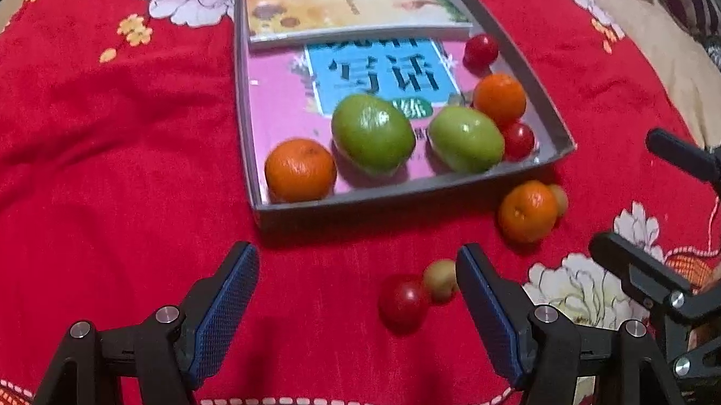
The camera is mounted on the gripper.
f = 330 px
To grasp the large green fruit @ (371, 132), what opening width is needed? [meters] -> 0.050m
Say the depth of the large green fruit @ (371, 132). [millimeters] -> 180mm
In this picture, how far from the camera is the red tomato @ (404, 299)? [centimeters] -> 15.9cm
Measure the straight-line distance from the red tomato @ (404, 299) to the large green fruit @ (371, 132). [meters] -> 0.091m
